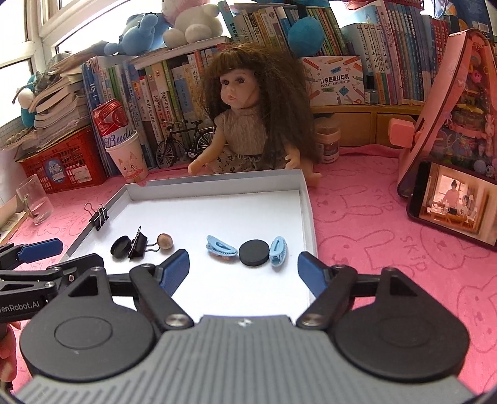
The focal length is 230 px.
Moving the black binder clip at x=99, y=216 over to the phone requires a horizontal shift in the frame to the right.
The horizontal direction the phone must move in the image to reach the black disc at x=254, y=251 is left.
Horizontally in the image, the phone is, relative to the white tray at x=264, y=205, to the right.
